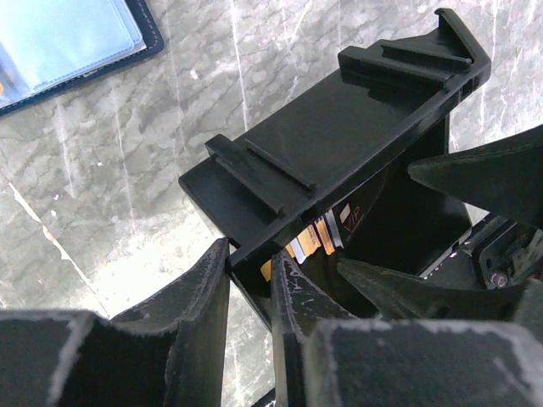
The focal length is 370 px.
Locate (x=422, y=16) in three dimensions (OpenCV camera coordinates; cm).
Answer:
(11.3, -14.0, 27.4)

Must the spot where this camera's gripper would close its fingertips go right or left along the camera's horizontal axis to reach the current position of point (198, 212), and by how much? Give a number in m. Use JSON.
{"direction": "left", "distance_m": 0.039}

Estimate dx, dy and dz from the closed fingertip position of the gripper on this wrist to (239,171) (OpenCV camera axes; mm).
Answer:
(-6, -31, 2)

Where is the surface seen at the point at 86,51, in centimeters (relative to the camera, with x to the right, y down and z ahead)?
(-9.3, -7.6, 18.2)

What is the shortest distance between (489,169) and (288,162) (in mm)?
120

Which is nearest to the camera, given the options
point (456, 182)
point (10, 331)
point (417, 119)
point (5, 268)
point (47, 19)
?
point (10, 331)

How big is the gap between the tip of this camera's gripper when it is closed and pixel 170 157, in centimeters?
9.9

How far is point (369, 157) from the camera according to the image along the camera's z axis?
13.3 centimetres

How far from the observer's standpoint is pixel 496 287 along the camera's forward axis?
13.89 inches

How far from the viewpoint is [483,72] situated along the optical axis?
0.150 m

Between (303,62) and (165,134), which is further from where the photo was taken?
(303,62)

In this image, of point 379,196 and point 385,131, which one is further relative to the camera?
point 379,196

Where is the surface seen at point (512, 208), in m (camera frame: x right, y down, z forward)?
(0.136, 0.003, 0.206)

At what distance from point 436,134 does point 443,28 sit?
71mm

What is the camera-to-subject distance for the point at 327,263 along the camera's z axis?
0.239 m

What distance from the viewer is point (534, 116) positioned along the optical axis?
13.62 inches

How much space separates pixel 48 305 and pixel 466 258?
336mm

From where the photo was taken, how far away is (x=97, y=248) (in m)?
0.211

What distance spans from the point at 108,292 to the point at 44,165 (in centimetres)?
8.1

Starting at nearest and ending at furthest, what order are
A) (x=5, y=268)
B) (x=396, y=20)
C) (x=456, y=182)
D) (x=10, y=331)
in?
(x=10, y=331) → (x=5, y=268) → (x=456, y=182) → (x=396, y=20)

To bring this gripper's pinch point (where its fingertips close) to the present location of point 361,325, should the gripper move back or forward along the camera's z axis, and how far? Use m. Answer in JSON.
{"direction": "back", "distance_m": 0.116}

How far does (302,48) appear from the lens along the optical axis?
24.0 cm

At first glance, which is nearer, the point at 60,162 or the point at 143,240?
the point at 60,162

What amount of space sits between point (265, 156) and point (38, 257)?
143mm

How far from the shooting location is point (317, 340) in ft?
0.108

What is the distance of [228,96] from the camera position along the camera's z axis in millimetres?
226

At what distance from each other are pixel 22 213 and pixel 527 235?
0.419m
